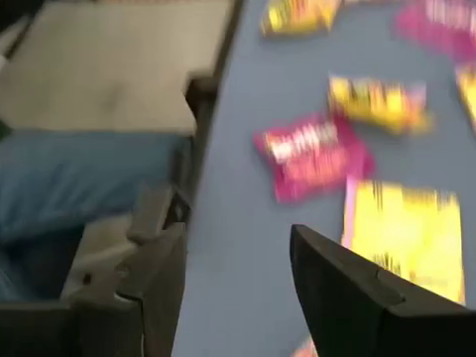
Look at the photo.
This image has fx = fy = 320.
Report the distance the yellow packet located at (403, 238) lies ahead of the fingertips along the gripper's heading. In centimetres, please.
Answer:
about 9.7 centimetres
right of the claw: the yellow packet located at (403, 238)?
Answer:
yes
